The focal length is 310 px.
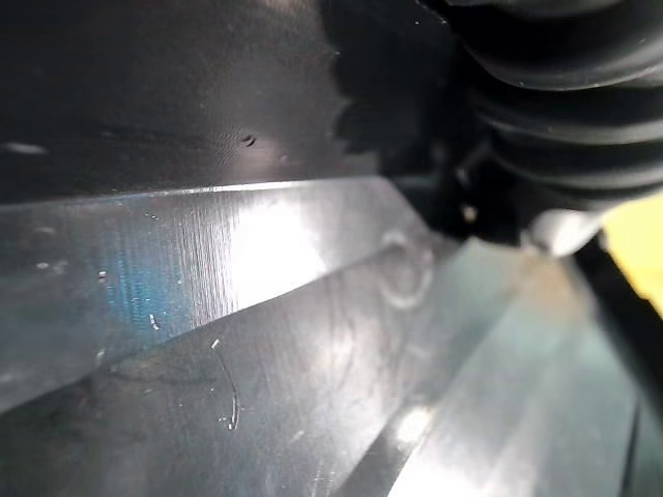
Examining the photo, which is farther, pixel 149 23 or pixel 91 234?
pixel 91 234

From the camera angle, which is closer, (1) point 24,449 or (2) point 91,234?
(2) point 91,234

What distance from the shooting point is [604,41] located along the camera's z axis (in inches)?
1.78

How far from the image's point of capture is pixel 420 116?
7.9 centimetres

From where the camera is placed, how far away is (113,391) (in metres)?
0.092

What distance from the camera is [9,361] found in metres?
0.086

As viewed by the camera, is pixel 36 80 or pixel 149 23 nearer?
pixel 149 23

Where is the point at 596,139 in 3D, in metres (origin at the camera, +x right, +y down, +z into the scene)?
(0.050, -0.023, 0.063)

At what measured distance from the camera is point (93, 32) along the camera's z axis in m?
0.038

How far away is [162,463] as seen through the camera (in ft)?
0.192

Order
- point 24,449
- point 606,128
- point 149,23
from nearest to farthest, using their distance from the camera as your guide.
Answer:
point 149,23 → point 606,128 → point 24,449

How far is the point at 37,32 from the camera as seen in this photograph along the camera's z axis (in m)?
0.035

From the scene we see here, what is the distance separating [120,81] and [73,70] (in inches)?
0.40

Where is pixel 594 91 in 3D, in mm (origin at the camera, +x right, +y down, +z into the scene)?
(46, -30, 58)

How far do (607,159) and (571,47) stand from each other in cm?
3.8

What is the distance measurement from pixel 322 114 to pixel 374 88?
0.018 metres

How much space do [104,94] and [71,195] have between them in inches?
1.44

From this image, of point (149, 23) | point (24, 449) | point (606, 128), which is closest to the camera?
point (149, 23)

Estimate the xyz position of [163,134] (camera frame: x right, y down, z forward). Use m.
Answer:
(-0.057, -0.039, 0.101)

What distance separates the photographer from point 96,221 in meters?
0.060

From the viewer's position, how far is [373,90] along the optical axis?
0.210 feet

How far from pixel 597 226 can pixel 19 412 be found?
0.179 m
